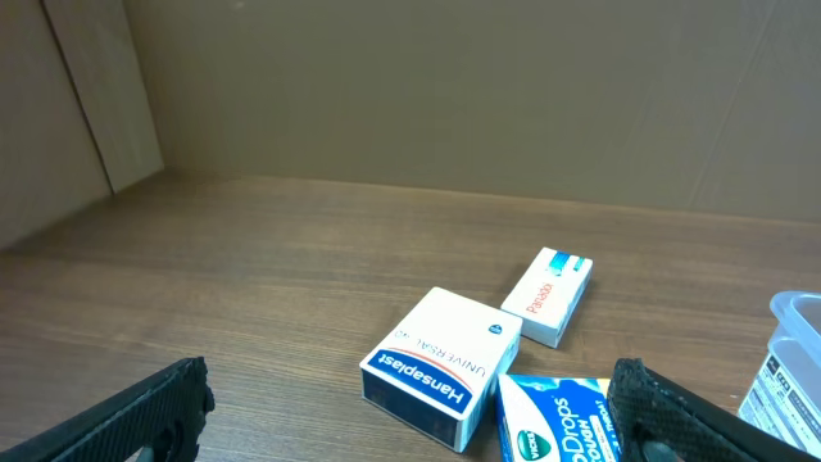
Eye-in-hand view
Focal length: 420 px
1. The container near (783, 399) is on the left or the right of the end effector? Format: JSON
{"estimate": "right"}
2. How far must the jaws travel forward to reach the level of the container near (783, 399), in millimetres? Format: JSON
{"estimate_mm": 93}
